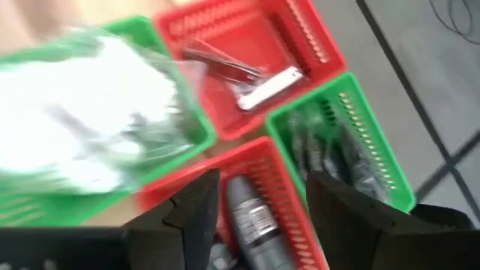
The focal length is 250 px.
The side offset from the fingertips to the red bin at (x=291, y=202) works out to three centimetres right.
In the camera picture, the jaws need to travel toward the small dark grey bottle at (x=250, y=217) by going down.
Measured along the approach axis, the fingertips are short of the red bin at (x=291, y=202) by eight centimetres.
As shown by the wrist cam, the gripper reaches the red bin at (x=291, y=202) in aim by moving down.
